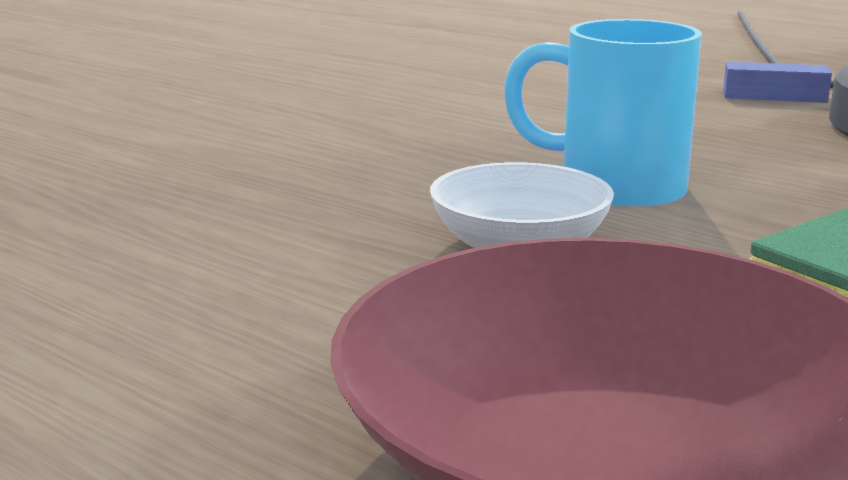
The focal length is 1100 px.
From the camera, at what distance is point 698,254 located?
1.334 feet

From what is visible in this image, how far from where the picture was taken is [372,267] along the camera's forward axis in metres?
0.49

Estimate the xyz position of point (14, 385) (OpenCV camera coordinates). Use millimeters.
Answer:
(-147, 52, 395)

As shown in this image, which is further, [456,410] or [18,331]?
[18,331]

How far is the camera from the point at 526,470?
33.6cm

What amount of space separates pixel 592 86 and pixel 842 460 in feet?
0.91

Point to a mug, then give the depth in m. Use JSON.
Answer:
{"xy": [621, 105], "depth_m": 0.550}

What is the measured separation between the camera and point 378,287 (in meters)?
0.38

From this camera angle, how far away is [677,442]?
1.151 ft

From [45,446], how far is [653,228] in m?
0.31

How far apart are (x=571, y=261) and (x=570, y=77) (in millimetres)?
182

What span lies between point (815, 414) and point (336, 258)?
23.2 centimetres

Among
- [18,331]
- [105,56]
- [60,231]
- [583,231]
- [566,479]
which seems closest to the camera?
[566,479]

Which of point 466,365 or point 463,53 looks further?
point 463,53

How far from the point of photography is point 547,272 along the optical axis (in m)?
0.41

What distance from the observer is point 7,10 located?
1.12 m

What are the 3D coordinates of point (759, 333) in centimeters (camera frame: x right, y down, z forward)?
(11.8, 3.3, 38.6)

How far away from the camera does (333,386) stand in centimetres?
39.3
